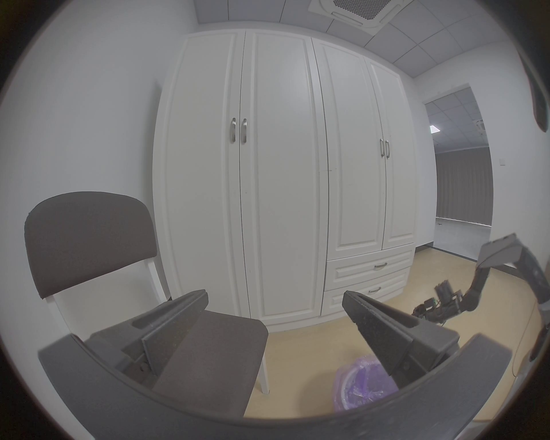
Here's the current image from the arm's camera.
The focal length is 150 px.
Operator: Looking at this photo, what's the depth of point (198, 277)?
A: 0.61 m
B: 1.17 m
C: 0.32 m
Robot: A: 0.61 m
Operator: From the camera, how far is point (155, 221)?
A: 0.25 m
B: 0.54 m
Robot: B: 0.54 m
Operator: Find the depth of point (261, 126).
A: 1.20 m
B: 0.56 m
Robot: B: 0.56 m
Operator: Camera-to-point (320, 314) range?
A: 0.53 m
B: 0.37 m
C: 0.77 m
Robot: C: 0.77 m
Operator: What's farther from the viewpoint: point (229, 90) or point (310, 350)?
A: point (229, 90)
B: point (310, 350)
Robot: B: point (310, 350)
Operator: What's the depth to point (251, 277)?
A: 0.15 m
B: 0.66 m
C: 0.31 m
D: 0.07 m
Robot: B: 0.66 m
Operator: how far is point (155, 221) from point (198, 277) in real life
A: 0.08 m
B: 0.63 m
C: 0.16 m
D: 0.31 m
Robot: D: 0.31 m
